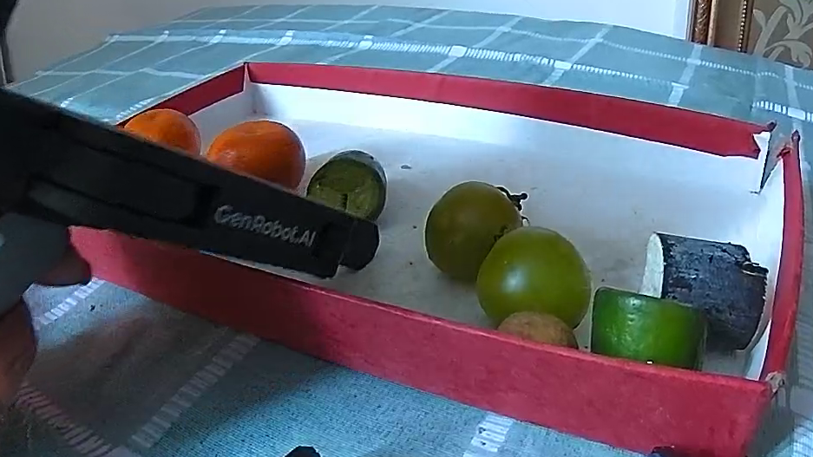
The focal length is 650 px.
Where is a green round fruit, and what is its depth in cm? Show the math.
Location: (532, 271)
Edge pixels: (477, 274), (589, 278)
Apparent size = √((589 − 477)² + (278 − 274)²) = 112 px
Actual size ≈ 3.5 cm
Depth = focal length × actual size / apparent size = 650 × 3.5 / 112 = 20.3 cm
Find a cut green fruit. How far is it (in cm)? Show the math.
Location: (632, 326)
Edge pixels: (592, 318), (705, 341)
Apparent size = √((705 − 592)² + (341 − 318)²) = 115 px
Actual size ≈ 3.1 cm
Depth = focal length × actual size / apparent size = 650 × 3.1 / 115 = 17.5 cm
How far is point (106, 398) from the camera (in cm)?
18.3
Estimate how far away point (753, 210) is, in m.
0.282
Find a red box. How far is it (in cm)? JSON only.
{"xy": [638, 166], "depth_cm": 31.1}
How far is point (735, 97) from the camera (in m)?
0.436
